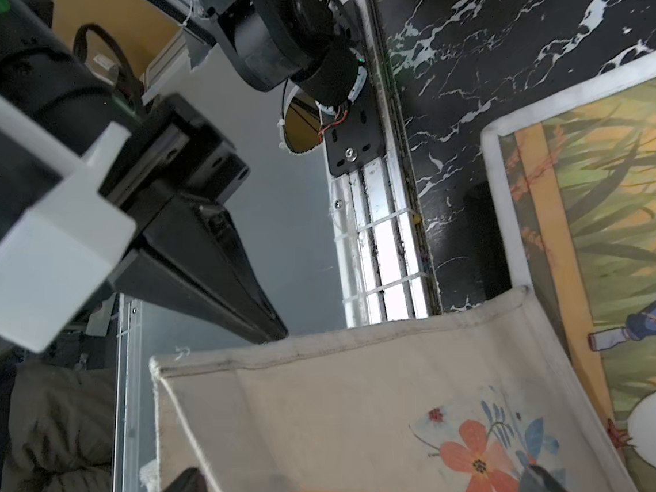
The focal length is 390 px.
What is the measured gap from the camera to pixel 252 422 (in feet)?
0.46

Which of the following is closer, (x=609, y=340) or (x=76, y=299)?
(x=76, y=299)

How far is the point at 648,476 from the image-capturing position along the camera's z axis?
200 mm

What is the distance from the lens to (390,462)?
0.500 ft

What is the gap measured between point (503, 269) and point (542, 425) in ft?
0.40

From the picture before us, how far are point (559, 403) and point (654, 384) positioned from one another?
54 millimetres

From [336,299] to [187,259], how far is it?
0.824ft

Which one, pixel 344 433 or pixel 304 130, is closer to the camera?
pixel 344 433

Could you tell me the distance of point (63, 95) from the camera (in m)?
0.17

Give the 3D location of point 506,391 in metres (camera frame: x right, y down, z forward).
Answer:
(0.103, 0.078, 0.209)

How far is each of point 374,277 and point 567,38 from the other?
24.9 cm

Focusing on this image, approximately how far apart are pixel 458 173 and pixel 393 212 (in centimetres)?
7.1

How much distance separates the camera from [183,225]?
0.538ft

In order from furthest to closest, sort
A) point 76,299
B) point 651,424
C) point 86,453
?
point 86,453 > point 651,424 > point 76,299

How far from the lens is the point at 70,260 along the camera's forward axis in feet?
0.30

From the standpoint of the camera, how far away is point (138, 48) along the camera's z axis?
2.805 feet

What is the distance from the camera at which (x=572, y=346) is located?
241 millimetres

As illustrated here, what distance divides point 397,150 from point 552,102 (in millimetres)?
152

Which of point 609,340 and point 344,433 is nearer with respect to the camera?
point 344,433

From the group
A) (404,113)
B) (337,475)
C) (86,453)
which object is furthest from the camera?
(86,453)

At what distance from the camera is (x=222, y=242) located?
0.683 ft

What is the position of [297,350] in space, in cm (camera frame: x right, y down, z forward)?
(-1.3, 4.3, 17.1)

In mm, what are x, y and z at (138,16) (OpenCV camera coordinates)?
(-359, -410, 802)
